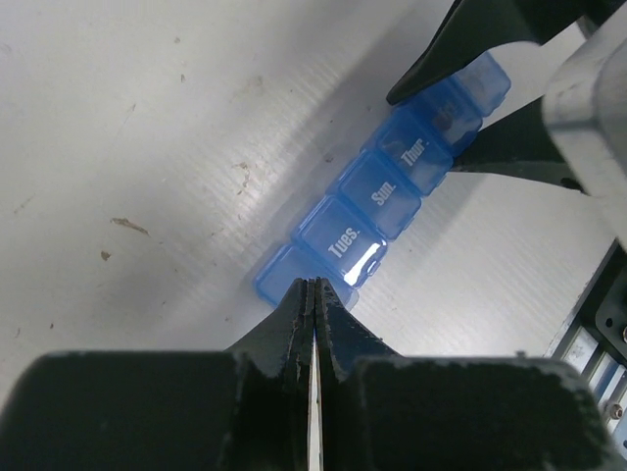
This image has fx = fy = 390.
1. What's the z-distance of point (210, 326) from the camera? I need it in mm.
178 mm from the camera.
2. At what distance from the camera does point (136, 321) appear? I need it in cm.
Its depth is about 16.8 cm.
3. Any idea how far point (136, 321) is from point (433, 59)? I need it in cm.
~16.5 cm
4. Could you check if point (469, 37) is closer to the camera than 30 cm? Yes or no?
yes
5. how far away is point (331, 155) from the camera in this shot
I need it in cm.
19.5 cm.
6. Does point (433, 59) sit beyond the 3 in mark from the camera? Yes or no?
yes
